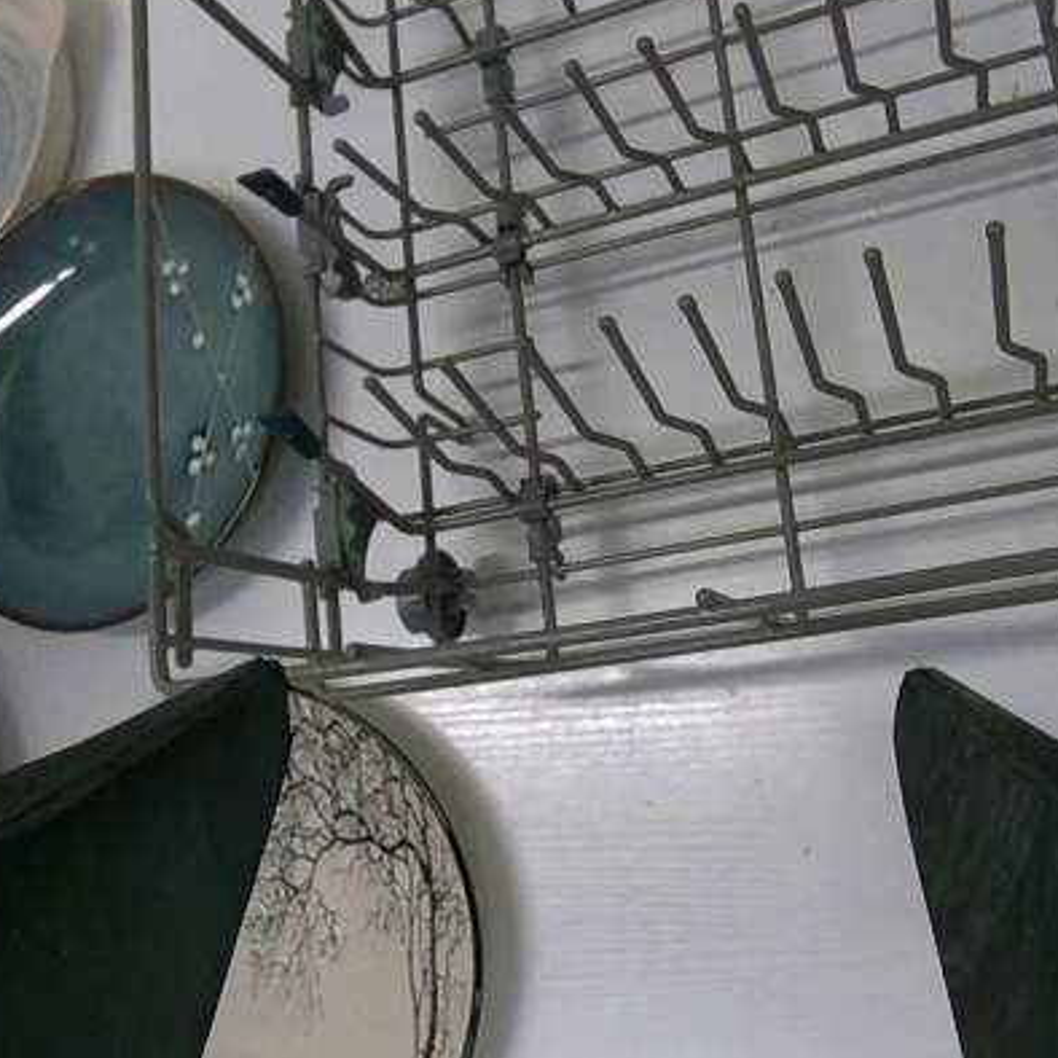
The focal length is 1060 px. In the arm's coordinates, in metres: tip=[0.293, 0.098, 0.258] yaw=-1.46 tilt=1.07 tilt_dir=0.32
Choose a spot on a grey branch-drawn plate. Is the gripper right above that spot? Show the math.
Grey branch-drawn plate: pixel (339, 1048)
Spot straight below the gripper: (853, 717)
Offset right in the image: about -0.206 m
Offset up in the image: about -0.132 m
Image right, in the arm's axes = (cos(yaw), sin(yaw)) = (cos(-1.46), sin(-1.46)) = (0.111, -0.994)
Image up, in the arm's axes = (-sin(yaw), cos(yaw)) = (0.994, 0.111)
Move = offset right * image right + offset up * image up = -0.206 * (0.111, -0.994) + (-0.132) * (0.994, 0.111) = (-0.154, 0.190) m
New position = tip + move = (0.293, 0.098) + (-0.154, 0.190) = (0.139, 0.288) m
Length of the move = sqrt((-0.154)^2 + 0.190^2) = 0.245 m
Lined up (within 0.02 m)? 0.245 >= 0.02, so no
